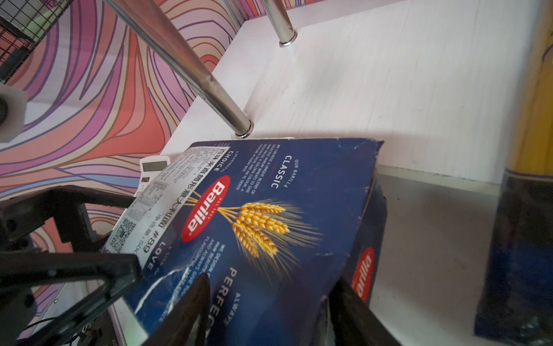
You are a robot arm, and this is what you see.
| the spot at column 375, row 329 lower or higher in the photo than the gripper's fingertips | Lower. |
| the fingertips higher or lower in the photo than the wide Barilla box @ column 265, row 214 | Lower. |
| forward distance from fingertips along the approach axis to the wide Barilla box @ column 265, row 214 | 3.6 cm. |
